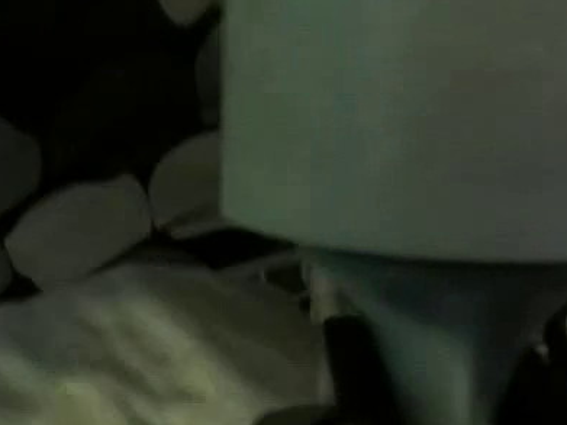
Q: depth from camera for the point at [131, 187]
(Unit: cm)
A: 68.7 centimeters, roughly.
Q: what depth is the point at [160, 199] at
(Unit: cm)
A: Close to 70.7 centimeters.
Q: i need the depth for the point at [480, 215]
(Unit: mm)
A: It's roughly 128 millimeters from the lens.
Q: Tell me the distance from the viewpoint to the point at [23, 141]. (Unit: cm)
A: 62.2 centimeters from the camera.
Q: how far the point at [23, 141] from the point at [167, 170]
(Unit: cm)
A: Best guess: 10.3 centimeters.
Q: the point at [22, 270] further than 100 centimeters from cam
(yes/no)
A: No.
